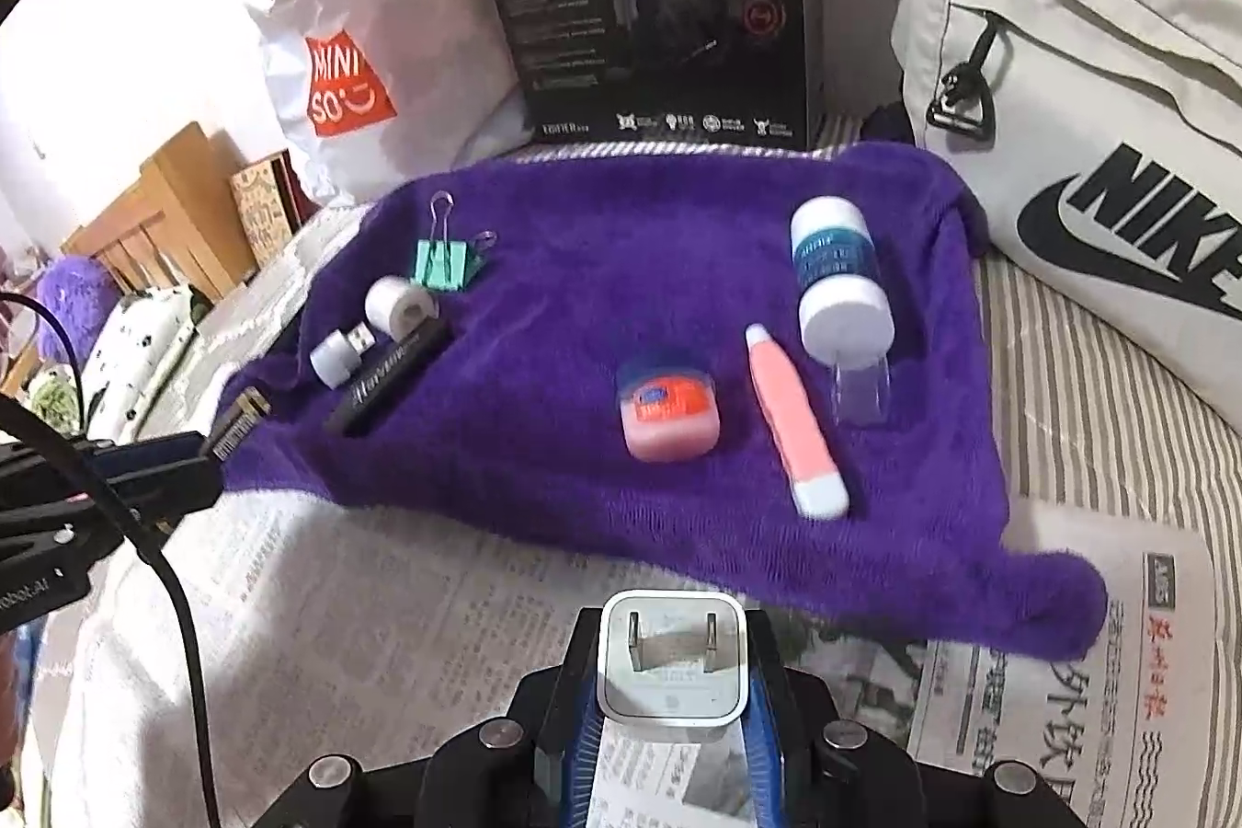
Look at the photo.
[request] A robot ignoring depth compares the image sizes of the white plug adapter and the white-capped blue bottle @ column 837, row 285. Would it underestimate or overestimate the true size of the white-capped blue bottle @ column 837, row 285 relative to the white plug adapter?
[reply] Underestimate
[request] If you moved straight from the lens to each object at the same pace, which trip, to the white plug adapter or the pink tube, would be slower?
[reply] The pink tube
